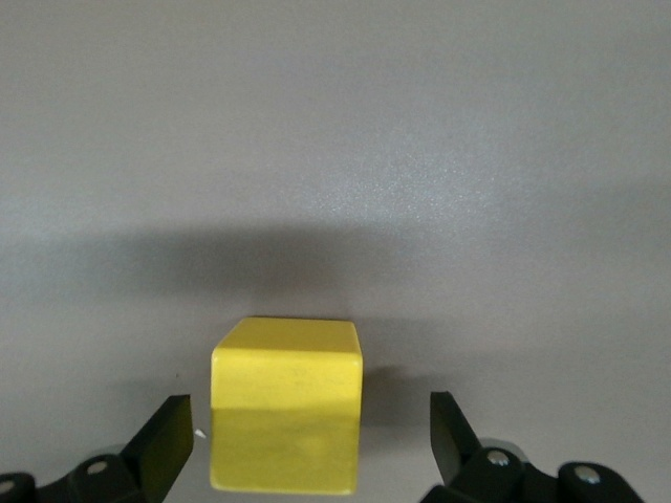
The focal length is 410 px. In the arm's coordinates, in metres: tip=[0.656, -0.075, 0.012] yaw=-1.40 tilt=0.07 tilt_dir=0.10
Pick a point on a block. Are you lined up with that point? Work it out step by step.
Block: at (287, 376)
Where the gripper would land: (311, 400)
Gap right in the image ~ -0.007 m
Gap up in the image ~ 0.018 m
Image right, in the arm's axes = (cos(yaw), sin(yaw)) = (cos(-1.40), sin(-1.40)) = (0.170, -0.985)
Image up, in the arm's axes = (-sin(yaw), cos(yaw)) = (0.985, 0.170)
Move = gap right * image right + gap up * image up = -0.007 * (0.170, -0.985) + 0.018 * (0.985, 0.170) = (0.017, 0.010) m
Goal = tip + move = (0.656, -0.075) + (0.017, 0.010) = (0.673, -0.065) m
Distance to move = sqrt(0.017**2 + 0.010**2) = 0.01972 m
Lined up (within 0.02 m)? 0.01972 < 0.02, so yes
